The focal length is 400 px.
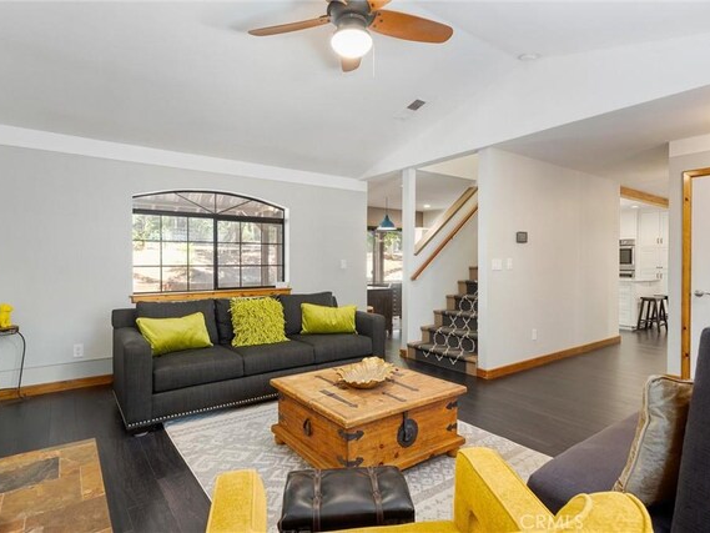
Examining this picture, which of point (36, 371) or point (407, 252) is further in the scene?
point (407, 252)

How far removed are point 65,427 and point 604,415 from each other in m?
4.16

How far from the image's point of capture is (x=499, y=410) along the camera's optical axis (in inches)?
131

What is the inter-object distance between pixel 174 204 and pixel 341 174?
2.24m

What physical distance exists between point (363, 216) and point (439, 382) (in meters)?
3.78

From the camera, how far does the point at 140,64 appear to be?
316cm

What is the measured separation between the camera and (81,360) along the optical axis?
13.2ft

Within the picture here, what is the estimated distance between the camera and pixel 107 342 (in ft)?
13.7

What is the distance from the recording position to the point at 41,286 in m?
3.85

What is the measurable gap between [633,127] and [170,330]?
14.5 ft

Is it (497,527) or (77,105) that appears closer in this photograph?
(497,527)

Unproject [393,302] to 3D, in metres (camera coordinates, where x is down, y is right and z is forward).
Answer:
(0.66, 0.71, 7.36)

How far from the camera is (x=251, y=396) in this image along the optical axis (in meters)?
3.36

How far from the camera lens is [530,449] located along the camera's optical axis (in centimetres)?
261

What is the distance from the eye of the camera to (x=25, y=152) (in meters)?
3.79

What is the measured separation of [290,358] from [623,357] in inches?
169

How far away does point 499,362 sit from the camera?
14.2ft

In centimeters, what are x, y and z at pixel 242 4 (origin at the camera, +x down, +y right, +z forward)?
(-178, -76, 276)

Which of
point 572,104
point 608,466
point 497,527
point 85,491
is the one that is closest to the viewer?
point 497,527

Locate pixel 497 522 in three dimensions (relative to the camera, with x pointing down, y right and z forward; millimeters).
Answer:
(619, 345, 970)

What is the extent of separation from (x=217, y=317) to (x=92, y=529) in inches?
82.5

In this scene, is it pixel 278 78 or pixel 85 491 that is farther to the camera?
pixel 278 78

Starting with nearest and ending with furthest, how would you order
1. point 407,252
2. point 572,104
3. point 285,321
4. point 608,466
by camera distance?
point 608,466 → point 572,104 → point 285,321 → point 407,252
